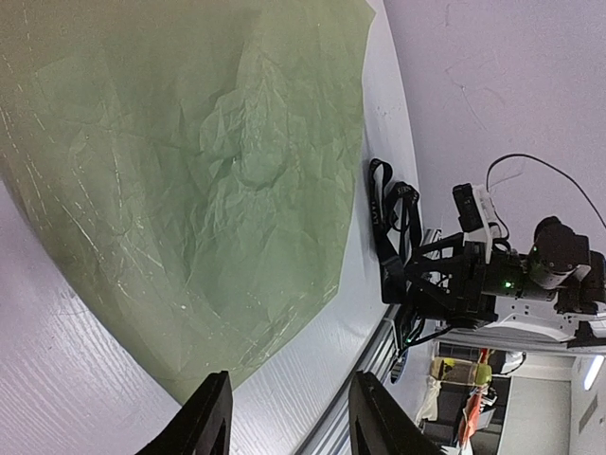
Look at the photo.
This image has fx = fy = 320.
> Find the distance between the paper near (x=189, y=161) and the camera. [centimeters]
13.7
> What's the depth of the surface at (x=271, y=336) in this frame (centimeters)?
20.3
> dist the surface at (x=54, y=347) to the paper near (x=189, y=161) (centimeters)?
11.7
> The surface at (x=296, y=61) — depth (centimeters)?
15.4
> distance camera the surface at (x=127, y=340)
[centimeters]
14.8
